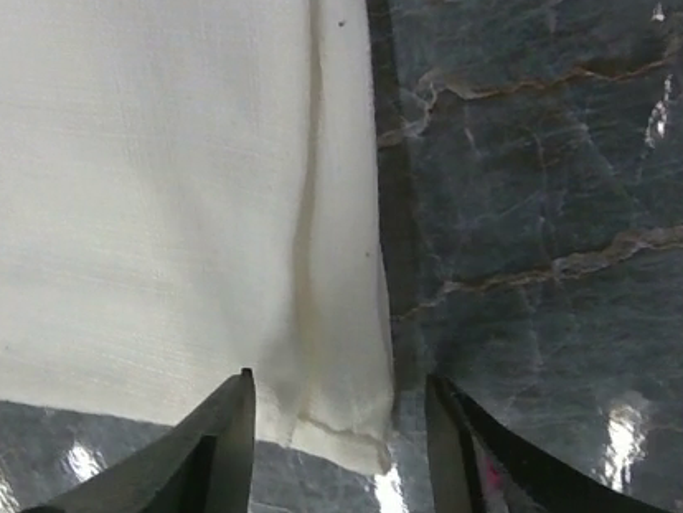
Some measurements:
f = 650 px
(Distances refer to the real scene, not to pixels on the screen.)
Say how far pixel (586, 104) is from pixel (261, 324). Roughly 8.6cm
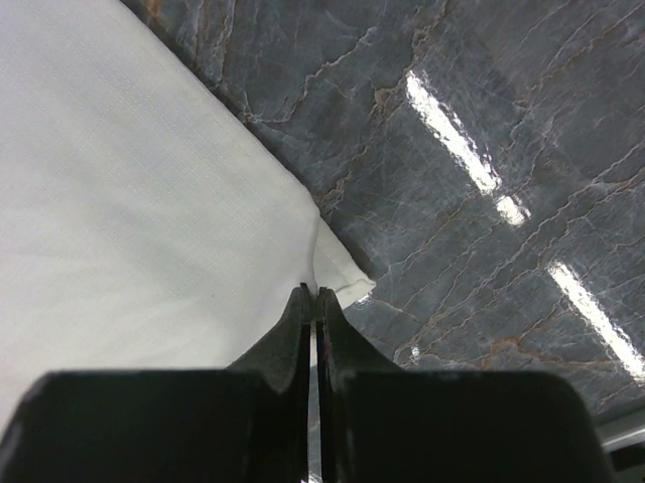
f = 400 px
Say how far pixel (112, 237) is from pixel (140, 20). Roughly 9.9cm
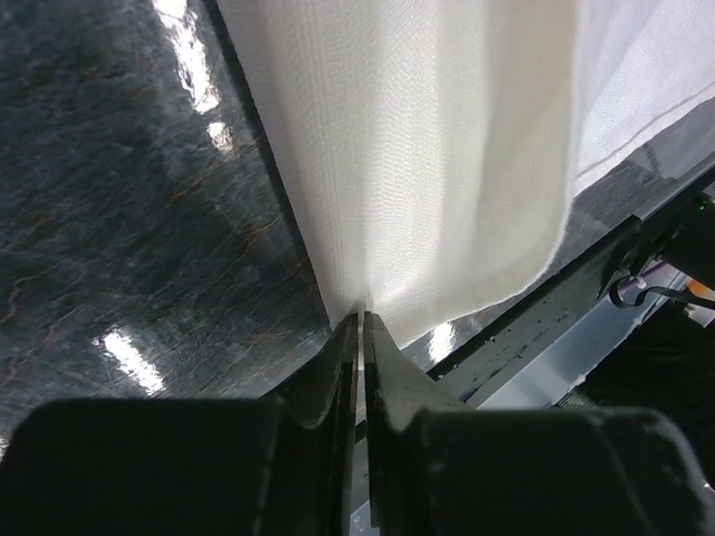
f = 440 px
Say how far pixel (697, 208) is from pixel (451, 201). Roughly 33.8cm
